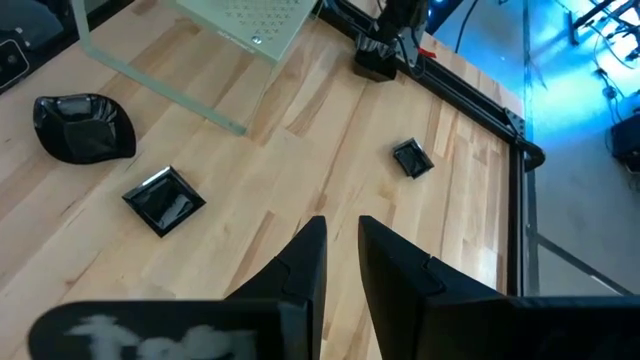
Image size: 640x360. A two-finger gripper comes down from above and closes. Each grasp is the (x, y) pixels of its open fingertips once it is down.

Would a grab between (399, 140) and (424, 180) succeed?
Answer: Yes

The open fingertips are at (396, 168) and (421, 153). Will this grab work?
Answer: Yes

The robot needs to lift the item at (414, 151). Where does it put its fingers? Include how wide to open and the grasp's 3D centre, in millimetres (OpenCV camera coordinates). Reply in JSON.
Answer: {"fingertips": [[398, 138], [425, 182]], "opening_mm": 88, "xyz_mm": [161, -30, 559]}

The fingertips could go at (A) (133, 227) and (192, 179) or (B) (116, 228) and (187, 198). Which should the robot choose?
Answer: A

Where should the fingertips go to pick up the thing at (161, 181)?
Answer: [[140, 177], [190, 229]]

